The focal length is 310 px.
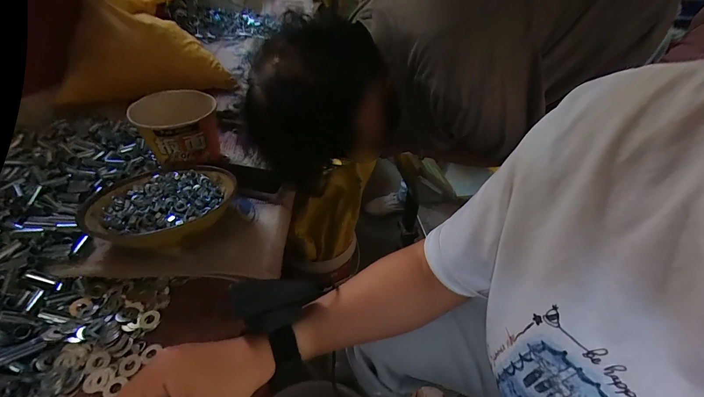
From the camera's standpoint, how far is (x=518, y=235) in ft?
0.786

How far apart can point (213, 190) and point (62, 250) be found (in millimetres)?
196

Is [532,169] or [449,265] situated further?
[449,265]

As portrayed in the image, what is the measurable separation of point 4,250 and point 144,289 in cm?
17.2

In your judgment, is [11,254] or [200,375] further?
[11,254]

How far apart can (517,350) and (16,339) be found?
50.2 cm

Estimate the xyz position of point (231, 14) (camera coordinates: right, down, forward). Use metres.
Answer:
(-0.574, -0.875, 1.492)

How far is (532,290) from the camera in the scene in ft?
0.765

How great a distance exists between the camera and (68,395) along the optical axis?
0.308 metres

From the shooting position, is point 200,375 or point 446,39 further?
point 446,39

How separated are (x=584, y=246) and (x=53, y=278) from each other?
1.829 ft

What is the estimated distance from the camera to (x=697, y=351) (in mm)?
156

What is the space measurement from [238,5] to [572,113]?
5.608ft

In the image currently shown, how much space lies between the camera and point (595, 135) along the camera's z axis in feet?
0.632

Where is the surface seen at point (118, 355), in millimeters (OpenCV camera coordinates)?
(-252, 169, 337)

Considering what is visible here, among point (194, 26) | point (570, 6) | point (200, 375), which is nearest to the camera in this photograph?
point (200, 375)

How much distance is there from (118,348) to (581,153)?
0.469 metres

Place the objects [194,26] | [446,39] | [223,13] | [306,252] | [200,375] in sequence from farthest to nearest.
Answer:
[223,13] > [194,26] > [306,252] > [446,39] > [200,375]

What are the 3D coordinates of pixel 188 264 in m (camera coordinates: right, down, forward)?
(-0.217, 0.087, 0.415)

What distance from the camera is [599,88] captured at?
0.667 feet

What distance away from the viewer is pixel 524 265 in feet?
0.776

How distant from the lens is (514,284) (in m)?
0.249

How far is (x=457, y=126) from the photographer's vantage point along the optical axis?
1.506ft
